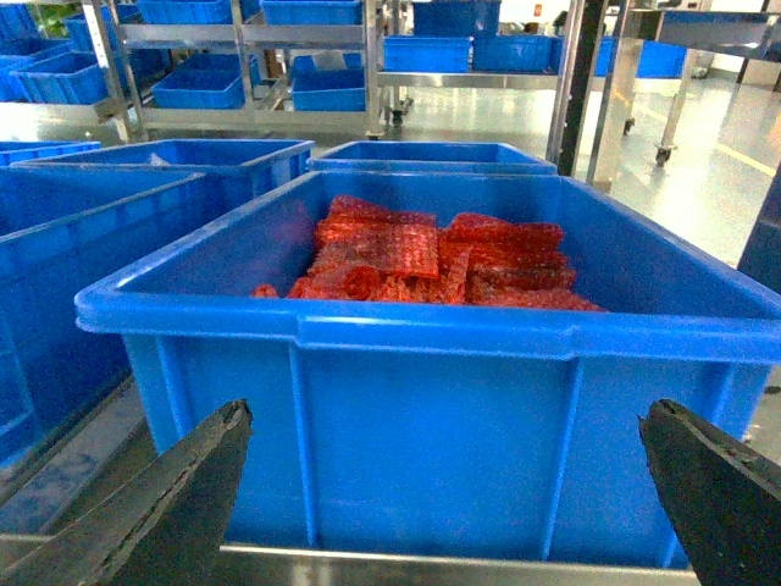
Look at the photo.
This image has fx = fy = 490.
Along the gripper's pointing direction, the large blue bin at (430, 430) lies ahead of the fingertips by 11 cm.
The up/down move of the end effector in its own frame that lines it up with the large blue bin at (430, 430) is 11 cm down.
